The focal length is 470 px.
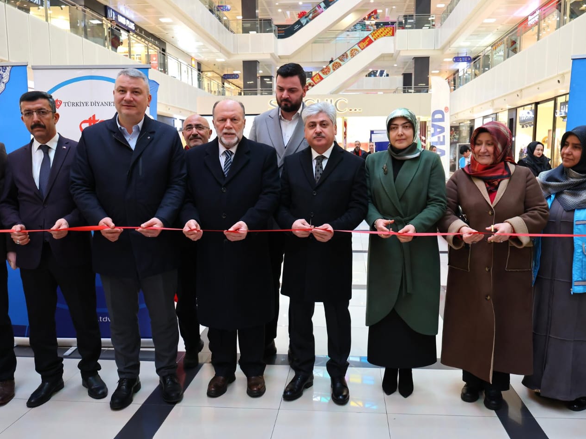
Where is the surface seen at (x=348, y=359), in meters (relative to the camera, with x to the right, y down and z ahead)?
(0.43, 1.09, 3.60)

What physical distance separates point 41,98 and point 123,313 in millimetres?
1410

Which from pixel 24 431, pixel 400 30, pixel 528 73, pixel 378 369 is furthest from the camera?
pixel 400 30

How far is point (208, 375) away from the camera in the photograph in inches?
132

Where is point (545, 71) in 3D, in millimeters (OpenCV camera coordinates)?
(6230, -3652, 11359)

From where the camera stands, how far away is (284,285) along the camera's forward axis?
9.64ft

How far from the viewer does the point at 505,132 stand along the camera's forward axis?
104 inches

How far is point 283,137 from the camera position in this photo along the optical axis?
3288 millimetres

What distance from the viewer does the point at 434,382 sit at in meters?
3.17

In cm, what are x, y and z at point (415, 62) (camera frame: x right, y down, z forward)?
(595, -763, 2255)

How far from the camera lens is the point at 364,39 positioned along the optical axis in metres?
22.6

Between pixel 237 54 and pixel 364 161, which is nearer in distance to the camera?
pixel 364 161

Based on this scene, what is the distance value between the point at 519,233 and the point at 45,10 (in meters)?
10.0

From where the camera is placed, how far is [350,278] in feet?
9.46

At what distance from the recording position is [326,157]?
2.88 meters

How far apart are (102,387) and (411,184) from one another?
92.0 inches

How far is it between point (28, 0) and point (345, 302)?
9.07 m

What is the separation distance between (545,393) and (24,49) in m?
9.81

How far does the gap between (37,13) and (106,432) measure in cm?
916

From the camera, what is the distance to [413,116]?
2740 millimetres

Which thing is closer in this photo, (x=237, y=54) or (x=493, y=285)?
(x=493, y=285)

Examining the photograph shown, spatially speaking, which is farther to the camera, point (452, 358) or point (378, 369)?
point (378, 369)

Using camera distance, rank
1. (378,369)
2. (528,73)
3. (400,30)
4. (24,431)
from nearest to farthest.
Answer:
1. (24,431)
2. (378,369)
3. (528,73)
4. (400,30)
